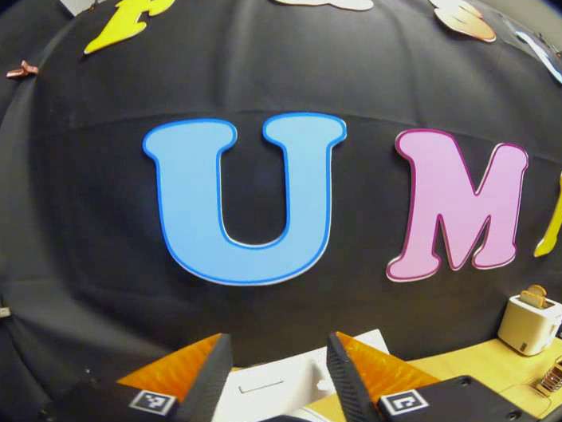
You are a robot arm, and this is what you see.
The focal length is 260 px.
**Question:** camera to the spot at pixel <469, 223> distance pls
**Answer:** It's 393 mm away.

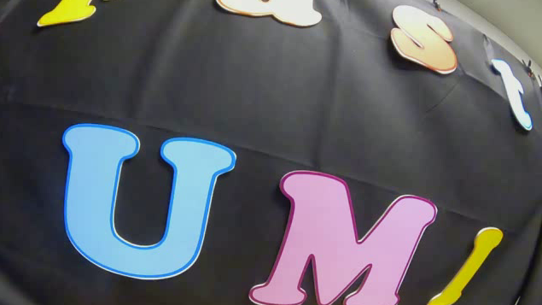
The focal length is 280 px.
**Question:** camera to the spot at pixel <266, 96> distance pls
**Answer:** It's 488 mm away.

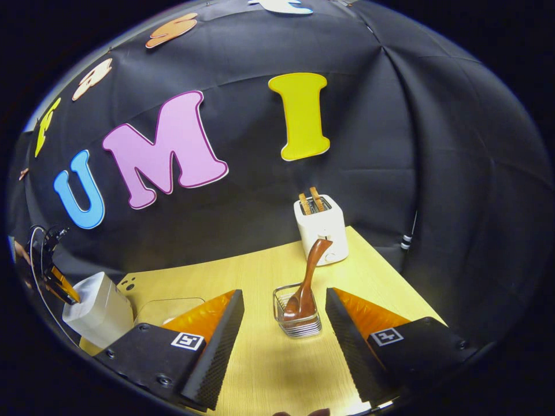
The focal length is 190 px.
**Question:** camera to the spot at pixel <195, 179> distance pls
**Answer:** It's 483 mm away.

